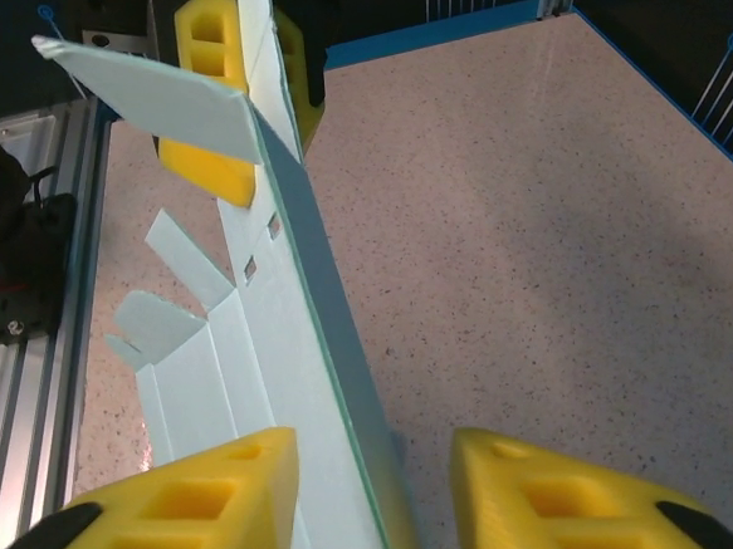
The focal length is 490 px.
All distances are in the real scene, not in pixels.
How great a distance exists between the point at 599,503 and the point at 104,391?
1.554 feet

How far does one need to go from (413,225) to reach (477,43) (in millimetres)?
357

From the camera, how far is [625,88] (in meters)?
0.617

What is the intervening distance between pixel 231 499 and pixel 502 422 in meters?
0.367

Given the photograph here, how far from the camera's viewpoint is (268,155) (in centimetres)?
10.7

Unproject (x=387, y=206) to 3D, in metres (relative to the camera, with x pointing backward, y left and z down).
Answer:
(-0.544, -0.024, -0.075)

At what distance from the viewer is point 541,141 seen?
0.578 meters

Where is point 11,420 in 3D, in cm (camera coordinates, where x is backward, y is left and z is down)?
(-44.2, 32.1, 13.2)

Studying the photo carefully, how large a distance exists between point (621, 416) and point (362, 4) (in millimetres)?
652

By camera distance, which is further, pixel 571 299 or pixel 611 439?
pixel 571 299

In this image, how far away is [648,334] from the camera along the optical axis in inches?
16.83

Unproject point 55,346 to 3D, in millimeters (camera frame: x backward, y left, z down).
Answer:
(-483, 307, 71)

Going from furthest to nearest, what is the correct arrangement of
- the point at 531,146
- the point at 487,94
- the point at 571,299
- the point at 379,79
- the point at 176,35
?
the point at 379,79 > the point at 487,94 > the point at 531,146 > the point at 571,299 > the point at 176,35

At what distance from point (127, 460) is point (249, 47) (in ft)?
1.257

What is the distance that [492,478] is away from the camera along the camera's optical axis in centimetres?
7.1

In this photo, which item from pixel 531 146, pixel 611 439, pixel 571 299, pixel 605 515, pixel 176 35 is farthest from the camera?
pixel 531 146

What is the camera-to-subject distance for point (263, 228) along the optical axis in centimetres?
15.0

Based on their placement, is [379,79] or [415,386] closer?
[415,386]

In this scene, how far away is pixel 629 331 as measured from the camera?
0.431 m

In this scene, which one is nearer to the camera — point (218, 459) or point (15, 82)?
point (218, 459)

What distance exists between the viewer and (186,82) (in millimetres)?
94

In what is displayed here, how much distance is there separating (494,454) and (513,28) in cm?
78.1

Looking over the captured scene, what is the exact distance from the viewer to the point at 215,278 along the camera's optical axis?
0.705 feet
